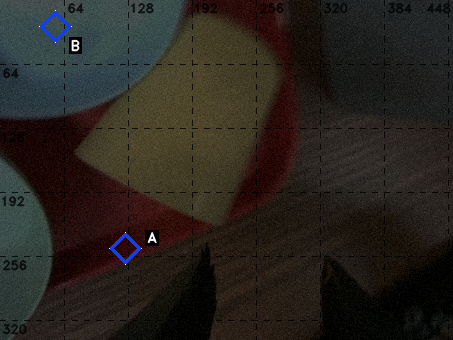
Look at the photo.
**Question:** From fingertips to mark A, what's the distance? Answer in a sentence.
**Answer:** The gap from the gripper tips to mark A is around 124 mm.

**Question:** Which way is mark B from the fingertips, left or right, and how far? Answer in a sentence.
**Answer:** The TCP must translate sideways to align with mark B, by 99 mm to the left.

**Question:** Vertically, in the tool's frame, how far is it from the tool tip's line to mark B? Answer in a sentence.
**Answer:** Measured in the wrist cam image, mark B's vertical distance from the end effector's aim line is 61 mm up.

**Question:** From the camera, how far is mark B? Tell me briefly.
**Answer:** Mark B sits 153 mm from the camera.

